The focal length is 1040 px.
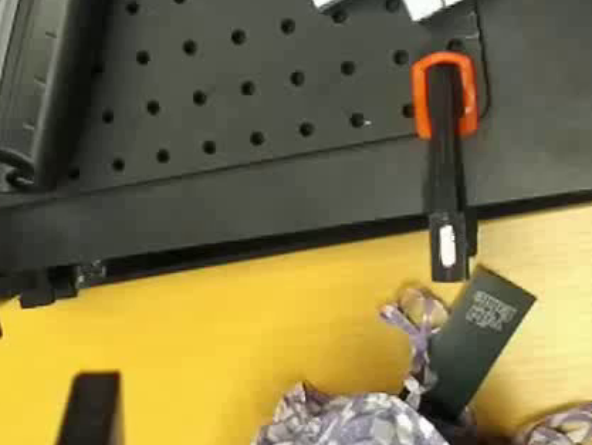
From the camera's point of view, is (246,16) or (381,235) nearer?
(246,16)

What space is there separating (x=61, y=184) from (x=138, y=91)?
2.66 inches

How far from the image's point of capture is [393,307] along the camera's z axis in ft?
2.07

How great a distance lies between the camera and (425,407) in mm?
633

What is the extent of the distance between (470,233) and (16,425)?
1.199 feet

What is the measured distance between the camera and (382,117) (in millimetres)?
517

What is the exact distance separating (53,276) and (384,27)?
0.877 feet

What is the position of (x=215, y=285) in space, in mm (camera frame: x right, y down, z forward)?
(-51, 40, 654)

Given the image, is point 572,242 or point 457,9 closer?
point 457,9

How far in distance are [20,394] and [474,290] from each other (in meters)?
0.31

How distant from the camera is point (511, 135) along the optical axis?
20.36 inches

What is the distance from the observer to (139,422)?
0.68 metres

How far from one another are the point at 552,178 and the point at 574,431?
0.18 m

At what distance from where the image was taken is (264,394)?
0.66m

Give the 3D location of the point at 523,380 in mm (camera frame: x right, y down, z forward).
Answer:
(135, 95, 629)

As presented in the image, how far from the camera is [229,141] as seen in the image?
535 mm

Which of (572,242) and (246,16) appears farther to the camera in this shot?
(572,242)

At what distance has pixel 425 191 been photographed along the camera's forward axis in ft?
1.65

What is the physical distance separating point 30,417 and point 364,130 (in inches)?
13.00

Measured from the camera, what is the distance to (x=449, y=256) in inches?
19.34

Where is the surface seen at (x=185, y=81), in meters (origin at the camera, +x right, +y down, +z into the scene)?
(-0.057, -0.071, 0.535)
